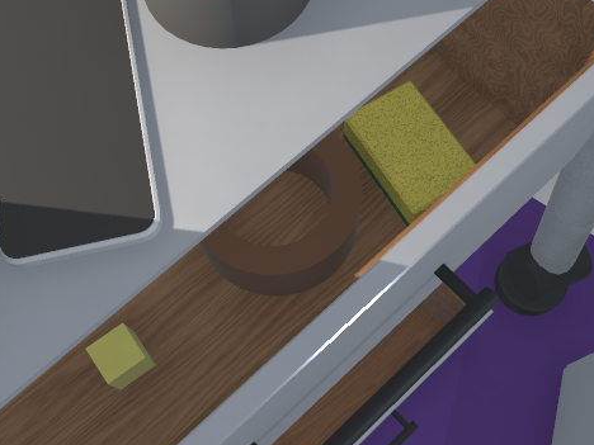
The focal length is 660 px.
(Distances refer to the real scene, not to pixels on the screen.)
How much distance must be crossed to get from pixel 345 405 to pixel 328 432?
0.148 ft

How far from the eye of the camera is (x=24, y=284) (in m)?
0.282

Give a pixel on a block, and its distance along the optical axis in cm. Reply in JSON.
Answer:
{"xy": [119, 356], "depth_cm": 40.8}

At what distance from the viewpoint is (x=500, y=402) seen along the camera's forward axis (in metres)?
0.910

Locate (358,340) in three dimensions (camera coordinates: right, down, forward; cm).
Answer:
(3.2, 6.2, 34.3)

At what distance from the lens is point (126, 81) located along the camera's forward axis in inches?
12.14

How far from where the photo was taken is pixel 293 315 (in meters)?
0.442

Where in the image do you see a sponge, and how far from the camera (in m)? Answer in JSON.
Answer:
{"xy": [406, 150], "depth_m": 0.454}

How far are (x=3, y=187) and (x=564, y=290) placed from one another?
32.43 inches

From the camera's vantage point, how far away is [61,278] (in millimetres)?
282

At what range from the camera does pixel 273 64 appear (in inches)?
12.56

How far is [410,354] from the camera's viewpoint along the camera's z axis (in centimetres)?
93.1

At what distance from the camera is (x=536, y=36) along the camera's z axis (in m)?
0.413

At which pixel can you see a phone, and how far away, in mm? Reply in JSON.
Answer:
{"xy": [66, 122], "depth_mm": 301}

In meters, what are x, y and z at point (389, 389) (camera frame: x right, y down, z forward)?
(0.048, 0.087, 0.340)
